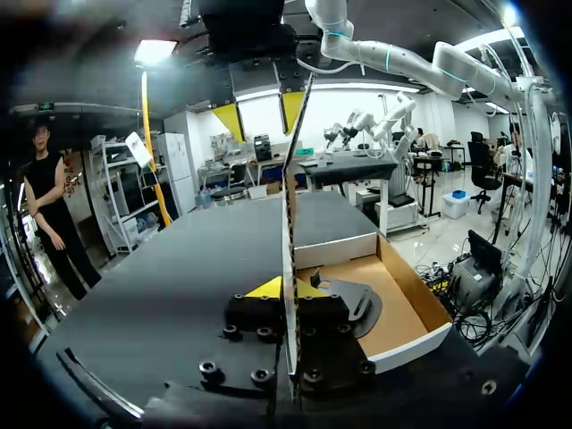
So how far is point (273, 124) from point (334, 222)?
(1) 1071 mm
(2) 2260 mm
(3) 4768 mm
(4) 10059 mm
3
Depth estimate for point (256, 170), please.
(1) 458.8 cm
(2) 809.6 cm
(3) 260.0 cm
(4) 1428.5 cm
1
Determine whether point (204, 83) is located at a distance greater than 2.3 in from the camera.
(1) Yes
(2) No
1
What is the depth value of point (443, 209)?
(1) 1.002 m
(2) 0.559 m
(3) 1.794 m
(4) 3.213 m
3
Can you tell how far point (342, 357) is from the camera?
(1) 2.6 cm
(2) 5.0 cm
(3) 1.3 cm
2
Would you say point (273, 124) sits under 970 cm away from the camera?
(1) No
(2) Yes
2
